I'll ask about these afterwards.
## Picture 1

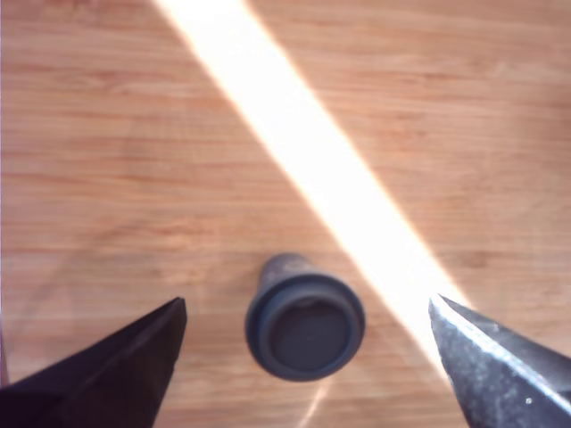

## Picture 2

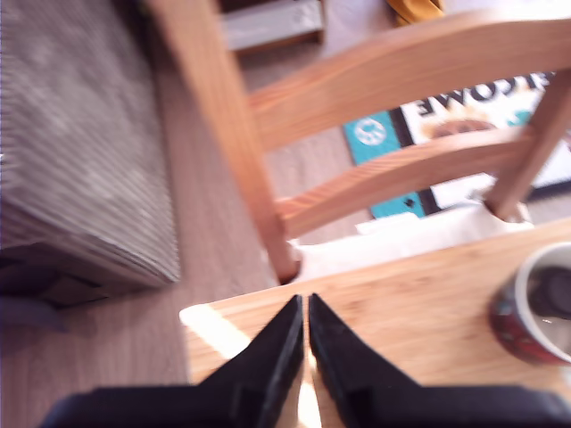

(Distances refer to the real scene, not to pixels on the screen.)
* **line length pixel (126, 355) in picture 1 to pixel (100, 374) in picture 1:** 0.4 inches
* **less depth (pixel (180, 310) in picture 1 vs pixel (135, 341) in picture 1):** Pixel (135, 341) in picture 1
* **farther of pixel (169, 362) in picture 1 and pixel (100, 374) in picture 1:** Pixel (169, 362) in picture 1
